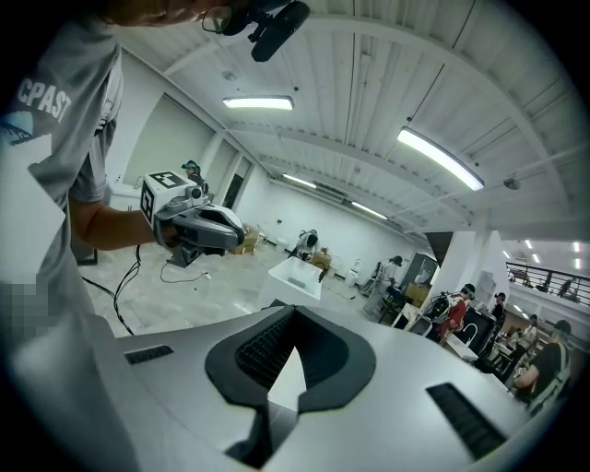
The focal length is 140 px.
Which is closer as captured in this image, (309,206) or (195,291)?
(195,291)

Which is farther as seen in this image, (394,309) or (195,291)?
(394,309)

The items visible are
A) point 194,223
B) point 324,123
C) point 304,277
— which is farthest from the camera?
point 304,277

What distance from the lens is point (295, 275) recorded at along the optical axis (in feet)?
9.51

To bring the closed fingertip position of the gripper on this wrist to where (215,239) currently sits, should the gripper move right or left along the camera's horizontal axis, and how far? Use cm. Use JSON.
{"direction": "left", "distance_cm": 9.4}

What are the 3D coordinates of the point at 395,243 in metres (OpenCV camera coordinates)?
(3.764, 0.228, 4.666)

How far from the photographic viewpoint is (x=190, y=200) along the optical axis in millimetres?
181

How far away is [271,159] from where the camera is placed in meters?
4.29

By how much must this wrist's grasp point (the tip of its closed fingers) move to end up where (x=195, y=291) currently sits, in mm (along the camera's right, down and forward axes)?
(-1312, 661, 1451)

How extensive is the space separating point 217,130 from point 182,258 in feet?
13.10

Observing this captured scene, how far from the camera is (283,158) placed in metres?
3.95

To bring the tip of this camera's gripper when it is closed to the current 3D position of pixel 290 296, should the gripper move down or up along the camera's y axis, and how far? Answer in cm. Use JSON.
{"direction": "down", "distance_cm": 71.1}

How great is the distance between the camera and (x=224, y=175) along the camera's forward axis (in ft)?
12.38

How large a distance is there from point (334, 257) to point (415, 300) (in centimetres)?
305.2

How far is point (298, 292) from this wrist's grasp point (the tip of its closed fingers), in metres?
1.75

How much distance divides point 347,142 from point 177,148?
11.492ft

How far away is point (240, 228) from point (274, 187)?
19.183 ft

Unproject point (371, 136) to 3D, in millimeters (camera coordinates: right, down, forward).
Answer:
(1119, -1501, 1668)

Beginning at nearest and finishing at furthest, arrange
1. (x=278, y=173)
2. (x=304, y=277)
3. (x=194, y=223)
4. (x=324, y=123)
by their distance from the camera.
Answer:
1. (x=194, y=223)
2. (x=324, y=123)
3. (x=304, y=277)
4. (x=278, y=173)

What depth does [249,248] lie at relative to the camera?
148.47 inches

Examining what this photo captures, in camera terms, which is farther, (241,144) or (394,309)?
(241,144)

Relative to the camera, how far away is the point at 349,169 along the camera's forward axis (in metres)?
2.94

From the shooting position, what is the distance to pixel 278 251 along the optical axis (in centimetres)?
536.5

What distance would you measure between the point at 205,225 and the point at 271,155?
15.543 feet

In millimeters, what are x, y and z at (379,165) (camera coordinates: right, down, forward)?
(1430, -1240, 2034)

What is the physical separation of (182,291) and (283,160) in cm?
433.4

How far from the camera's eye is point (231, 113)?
7.468 ft
